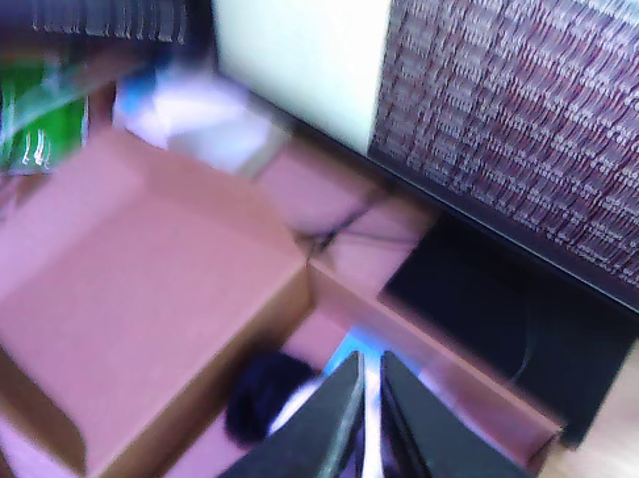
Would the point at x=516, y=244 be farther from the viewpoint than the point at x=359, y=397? Yes.
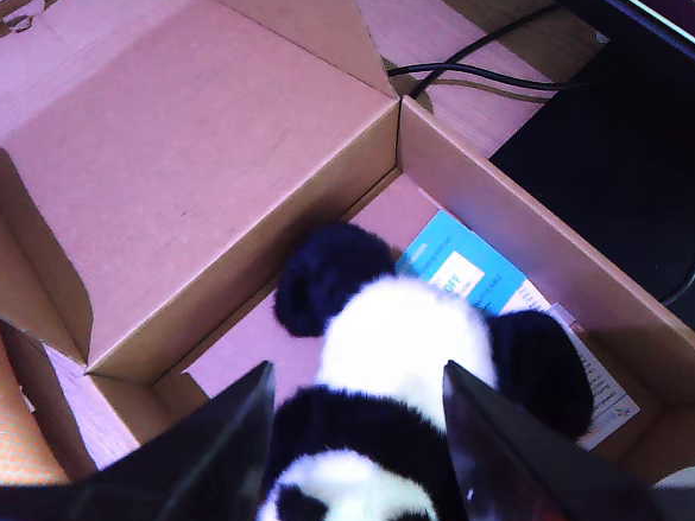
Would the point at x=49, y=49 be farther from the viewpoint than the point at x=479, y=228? Yes.
